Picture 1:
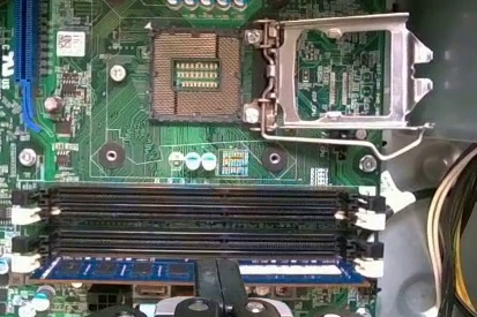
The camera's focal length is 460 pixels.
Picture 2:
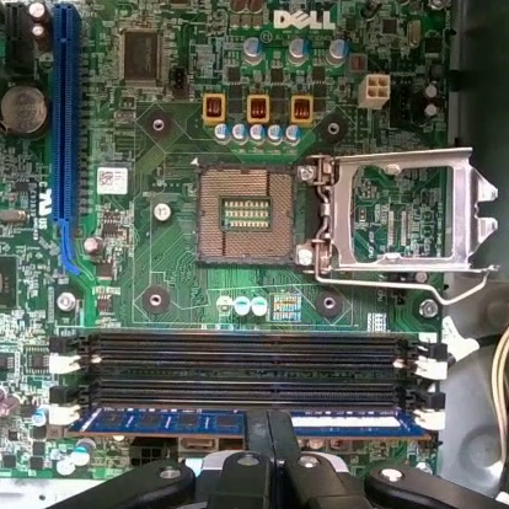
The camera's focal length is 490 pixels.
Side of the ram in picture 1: left.
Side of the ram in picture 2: left.
